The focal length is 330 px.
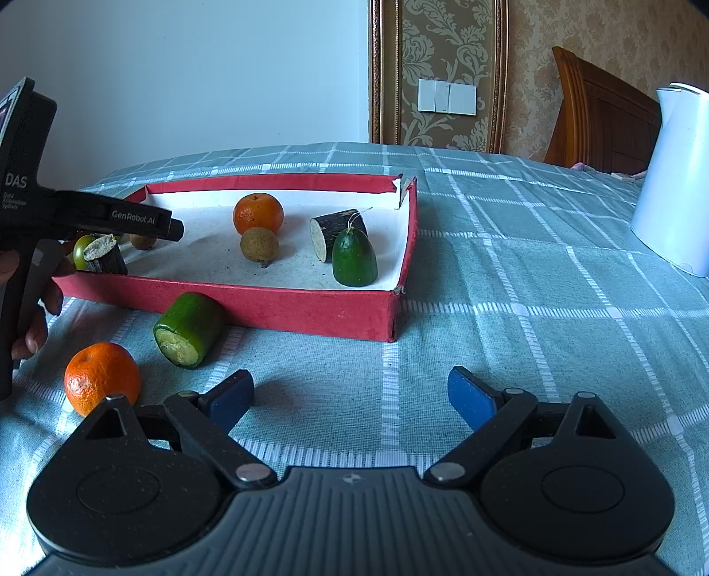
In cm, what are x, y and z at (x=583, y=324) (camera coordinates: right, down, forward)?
(16.0, 2.0, 18.7)

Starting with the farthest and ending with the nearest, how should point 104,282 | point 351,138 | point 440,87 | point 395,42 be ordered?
point 351,138, point 440,87, point 395,42, point 104,282

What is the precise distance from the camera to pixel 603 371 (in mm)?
153

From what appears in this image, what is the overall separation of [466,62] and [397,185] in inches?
26.96

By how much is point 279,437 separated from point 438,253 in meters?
0.186

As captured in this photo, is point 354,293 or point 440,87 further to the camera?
point 440,87

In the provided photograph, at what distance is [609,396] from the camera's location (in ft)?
0.455

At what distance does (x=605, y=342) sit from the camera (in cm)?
17.2

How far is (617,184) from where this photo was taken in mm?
520

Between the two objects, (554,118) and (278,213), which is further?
(554,118)

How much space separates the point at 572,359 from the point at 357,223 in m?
0.170

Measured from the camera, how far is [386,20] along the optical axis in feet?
1.920

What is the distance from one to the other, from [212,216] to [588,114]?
1105 millimetres

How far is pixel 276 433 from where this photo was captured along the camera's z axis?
0.134 m

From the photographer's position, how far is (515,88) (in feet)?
2.562

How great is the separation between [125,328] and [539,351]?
0.871ft

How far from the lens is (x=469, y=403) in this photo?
0.111 m

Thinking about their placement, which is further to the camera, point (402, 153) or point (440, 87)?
point (440, 87)

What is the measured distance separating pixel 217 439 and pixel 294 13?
922 millimetres

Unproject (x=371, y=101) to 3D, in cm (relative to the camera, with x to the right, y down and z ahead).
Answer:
(4.9, -47.1, 71.0)

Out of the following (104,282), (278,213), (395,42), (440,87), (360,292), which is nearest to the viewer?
(360,292)

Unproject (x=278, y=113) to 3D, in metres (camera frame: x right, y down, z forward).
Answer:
(-0.190, -0.478, 0.764)

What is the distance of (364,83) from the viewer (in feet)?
2.348
